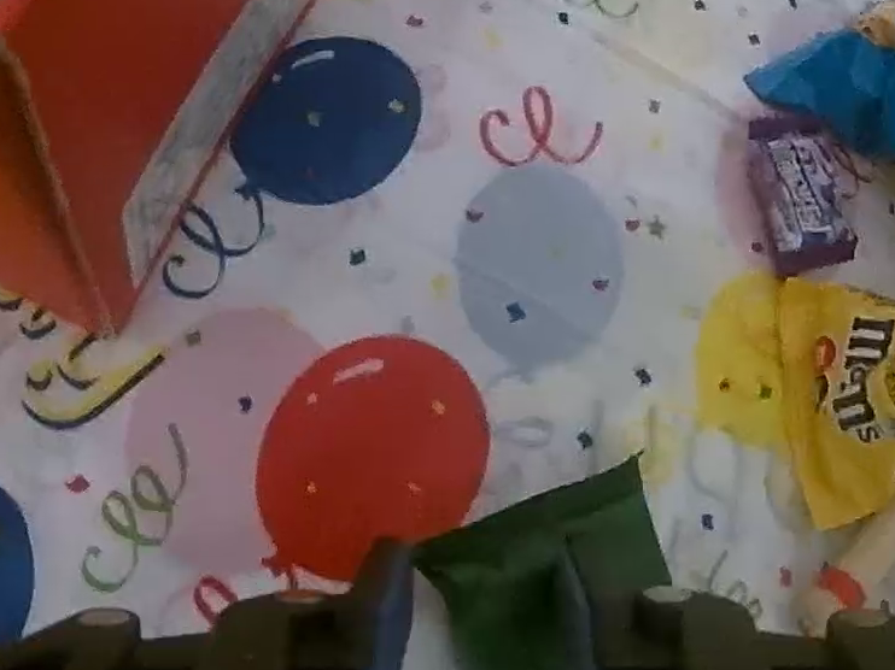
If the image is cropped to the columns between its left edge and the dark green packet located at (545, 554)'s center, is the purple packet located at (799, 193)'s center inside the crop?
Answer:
no
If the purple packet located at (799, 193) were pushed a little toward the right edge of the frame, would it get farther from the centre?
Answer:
yes
